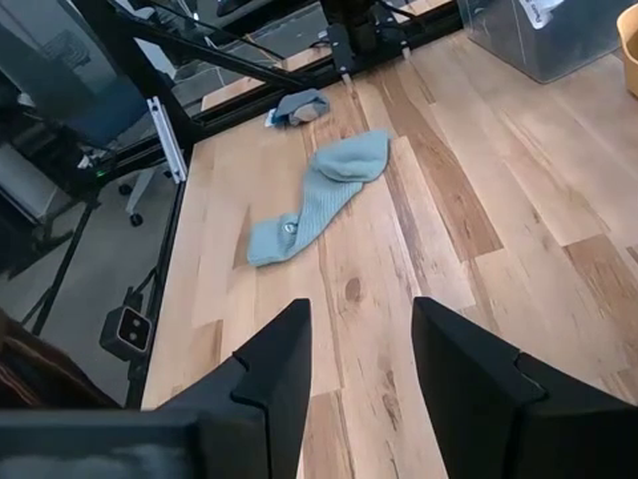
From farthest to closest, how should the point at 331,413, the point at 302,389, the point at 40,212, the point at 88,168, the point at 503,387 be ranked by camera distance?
the point at 40,212 → the point at 88,168 → the point at 331,413 → the point at 302,389 → the point at 503,387

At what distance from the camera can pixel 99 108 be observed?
7.963 ft

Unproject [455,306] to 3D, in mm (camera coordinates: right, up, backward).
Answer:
(125, -61, -390)

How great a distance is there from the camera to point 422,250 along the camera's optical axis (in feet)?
1.46

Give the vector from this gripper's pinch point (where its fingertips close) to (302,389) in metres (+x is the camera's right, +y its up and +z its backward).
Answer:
(-0.016, -0.011, 0.023)

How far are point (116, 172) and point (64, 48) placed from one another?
1912 mm

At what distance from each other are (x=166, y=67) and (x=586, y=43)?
2.042ft

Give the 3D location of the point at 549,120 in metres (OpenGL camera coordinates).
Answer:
(0.269, 0.138, -0.493)

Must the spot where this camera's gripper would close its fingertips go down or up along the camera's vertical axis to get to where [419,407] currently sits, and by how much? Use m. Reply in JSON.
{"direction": "down", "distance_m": 0.117}

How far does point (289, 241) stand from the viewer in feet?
1.71

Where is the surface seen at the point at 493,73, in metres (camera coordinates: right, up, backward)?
(0.244, 0.231, -0.594)

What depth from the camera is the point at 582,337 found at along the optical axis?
330 millimetres

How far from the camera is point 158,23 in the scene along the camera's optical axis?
679 millimetres

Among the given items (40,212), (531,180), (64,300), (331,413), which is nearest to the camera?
(331,413)

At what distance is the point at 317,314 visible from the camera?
1.465 feet

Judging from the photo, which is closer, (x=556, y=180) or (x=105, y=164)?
(x=556, y=180)

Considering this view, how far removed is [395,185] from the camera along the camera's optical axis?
1.725 feet

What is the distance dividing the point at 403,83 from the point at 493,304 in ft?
1.38

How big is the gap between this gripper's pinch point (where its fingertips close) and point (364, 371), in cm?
29.4

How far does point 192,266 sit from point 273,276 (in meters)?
0.14

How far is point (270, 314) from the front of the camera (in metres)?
0.47

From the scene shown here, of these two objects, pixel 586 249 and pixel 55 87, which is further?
pixel 55 87

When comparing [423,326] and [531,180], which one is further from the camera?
[531,180]

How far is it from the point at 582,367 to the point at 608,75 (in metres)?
0.38

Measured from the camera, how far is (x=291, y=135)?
2.292 feet

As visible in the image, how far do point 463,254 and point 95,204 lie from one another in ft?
9.31

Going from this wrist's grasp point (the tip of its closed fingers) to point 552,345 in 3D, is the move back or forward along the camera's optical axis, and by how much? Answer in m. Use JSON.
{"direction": "forward", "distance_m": 0.226}
